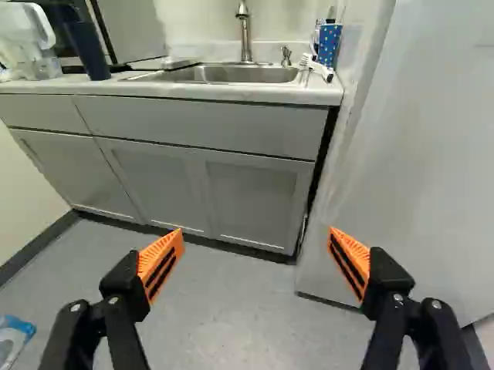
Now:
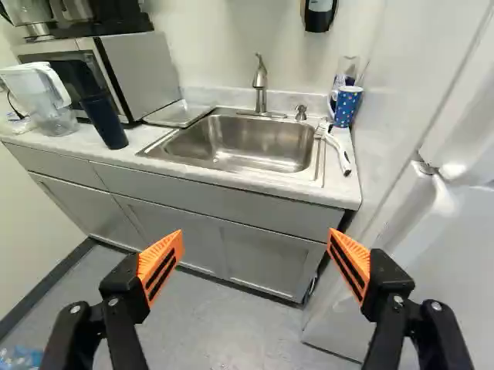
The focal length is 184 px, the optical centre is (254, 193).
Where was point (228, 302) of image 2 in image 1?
[220, 260]
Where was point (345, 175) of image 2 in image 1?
[327, 81]
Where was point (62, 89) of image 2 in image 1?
[47, 26]
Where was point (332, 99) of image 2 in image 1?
[314, 42]
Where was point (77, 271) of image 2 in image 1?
[59, 241]
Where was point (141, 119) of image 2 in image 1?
[126, 64]
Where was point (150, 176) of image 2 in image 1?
[133, 103]
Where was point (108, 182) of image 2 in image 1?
[90, 121]
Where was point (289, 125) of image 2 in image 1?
[274, 69]
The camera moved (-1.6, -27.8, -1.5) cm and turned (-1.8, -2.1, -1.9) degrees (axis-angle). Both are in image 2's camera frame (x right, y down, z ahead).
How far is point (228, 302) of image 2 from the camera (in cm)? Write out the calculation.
In image 1: (220, 260)
Lens distortion: small
Without the rotation = (220, 260) rotated by (1.8, 2.1, 1.9) degrees = (225, 252)
Shift in y = 252 - 302 = -50 px
Pixels from centre = 252 - 193 = 59 px
Depth = (focal length · move down - pixels from centre · move ahead) / shift = (184 · (-27.8) - 59 · (-1.5)) / (-50) = (-5115.2 - (-88.5)) / (-50) = -5026.7 / (-50) = 100.5 cm
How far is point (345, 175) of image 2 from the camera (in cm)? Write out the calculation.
In image 1: (327, 81)
Lens distortion: small
Without the rotation = (327, 81) rotated by (1.8, 2.1, 1.9) degrees = (340, 74)
Shift in y = 74 - 175 = -101 px
Pixels from centre = 74 - 193 = -119 px
Depth = (focal length · move down - pixels from centre · move ahead) / shift = (184 · (-27.8) - (-119) · (-1.5)) / (-101) = (-5115.2 - 178.5) / (-101) = -5293.7 / (-101) = 52.4 cm
